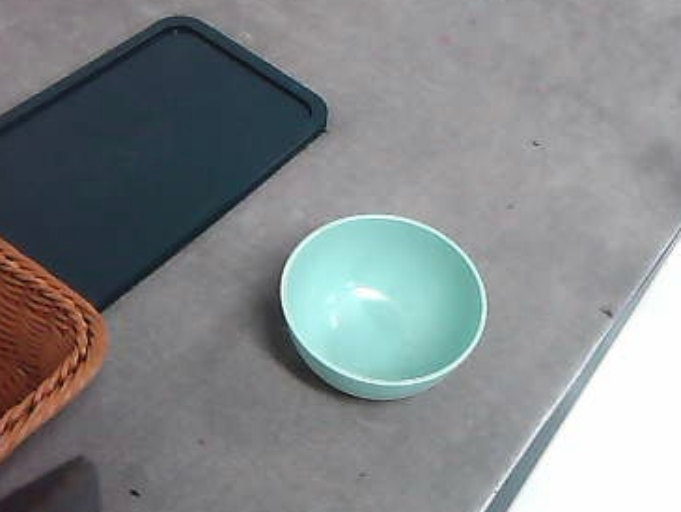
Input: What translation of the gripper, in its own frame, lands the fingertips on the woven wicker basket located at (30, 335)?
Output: 20.7 cm to the left, 12.0 cm down and 31.0 cm forward
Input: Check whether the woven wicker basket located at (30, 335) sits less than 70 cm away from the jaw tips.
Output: yes
